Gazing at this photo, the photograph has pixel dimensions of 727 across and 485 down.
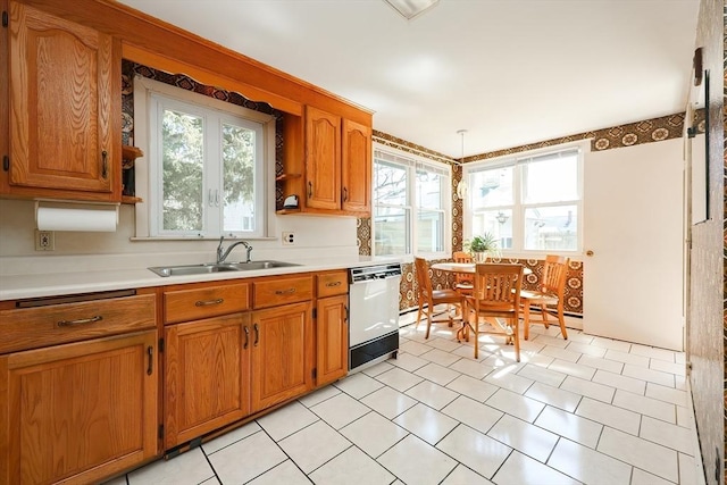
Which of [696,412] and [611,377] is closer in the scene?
[696,412]

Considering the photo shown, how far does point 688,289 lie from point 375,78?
123 inches

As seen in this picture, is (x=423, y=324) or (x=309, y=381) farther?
(x=423, y=324)

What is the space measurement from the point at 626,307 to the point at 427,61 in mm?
3305

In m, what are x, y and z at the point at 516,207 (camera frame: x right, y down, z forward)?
(2.27, -0.52, 4.44)

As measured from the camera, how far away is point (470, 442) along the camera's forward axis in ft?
5.58

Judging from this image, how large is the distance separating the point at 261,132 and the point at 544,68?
94.2 inches

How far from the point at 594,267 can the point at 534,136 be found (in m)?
1.82

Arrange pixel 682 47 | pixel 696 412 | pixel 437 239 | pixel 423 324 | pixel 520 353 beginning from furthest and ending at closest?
1. pixel 437 239
2. pixel 423 324
3. pixel 520 353
4. pixel 682 47
5. pixel 696 412

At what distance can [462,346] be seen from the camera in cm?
315

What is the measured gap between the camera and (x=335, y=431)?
180cm

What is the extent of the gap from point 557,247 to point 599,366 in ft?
6.02

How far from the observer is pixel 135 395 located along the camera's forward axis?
4.78ft

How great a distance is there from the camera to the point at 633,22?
187 centimetres

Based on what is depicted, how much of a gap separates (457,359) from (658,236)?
246 centimetres

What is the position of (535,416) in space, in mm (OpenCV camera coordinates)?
(1116, 1127, 1940)

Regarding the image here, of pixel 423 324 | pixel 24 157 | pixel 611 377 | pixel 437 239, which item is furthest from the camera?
pixel 437 239

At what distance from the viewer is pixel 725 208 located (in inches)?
37.2

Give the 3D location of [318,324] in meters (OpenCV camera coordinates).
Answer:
(-0.33, 0.60, 2.19)

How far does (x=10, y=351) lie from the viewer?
3.88 ft

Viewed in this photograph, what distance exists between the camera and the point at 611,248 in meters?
3.36

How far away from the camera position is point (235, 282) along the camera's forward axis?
178cm

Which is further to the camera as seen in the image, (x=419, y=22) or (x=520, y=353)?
(x=520, y=353)
